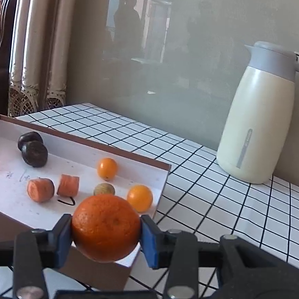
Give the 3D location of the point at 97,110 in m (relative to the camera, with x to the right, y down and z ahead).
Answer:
(-0.149, -0.113, 0.719)

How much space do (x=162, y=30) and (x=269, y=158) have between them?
41.9 cm

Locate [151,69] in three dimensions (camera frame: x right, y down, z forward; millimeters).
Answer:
(9, -218, 676)

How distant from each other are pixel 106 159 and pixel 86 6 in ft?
1.963

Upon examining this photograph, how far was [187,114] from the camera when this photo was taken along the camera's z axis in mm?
659

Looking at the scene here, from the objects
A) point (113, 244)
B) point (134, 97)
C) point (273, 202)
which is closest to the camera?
point (113, 244)

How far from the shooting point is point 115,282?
0.203 meters

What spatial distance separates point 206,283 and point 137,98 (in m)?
0.558

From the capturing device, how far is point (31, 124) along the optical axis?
1.370 ft

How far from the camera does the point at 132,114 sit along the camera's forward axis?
737 mm

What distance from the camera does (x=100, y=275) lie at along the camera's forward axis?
204 mm

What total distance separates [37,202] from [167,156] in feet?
0.975

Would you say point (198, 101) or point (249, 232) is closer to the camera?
point (249, 232)

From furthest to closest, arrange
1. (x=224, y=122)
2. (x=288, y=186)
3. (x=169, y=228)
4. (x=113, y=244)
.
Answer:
(x=224, y=122)
(x=288, y=186)
(x=169, y=228)
(x=113, y=244)

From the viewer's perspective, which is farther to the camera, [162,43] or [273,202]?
[162,43]

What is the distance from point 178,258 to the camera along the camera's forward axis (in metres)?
0.077

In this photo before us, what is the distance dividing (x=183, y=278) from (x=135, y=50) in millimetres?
697

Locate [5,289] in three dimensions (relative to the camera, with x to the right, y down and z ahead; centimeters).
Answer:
(-12.6, 12.8, 17.9)

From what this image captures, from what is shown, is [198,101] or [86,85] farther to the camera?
[86,85]

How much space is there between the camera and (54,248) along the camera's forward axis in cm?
8.8

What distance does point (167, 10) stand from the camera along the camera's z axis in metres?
0.611

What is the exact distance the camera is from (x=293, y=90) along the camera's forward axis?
435 mm

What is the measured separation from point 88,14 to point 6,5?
315 millimetres
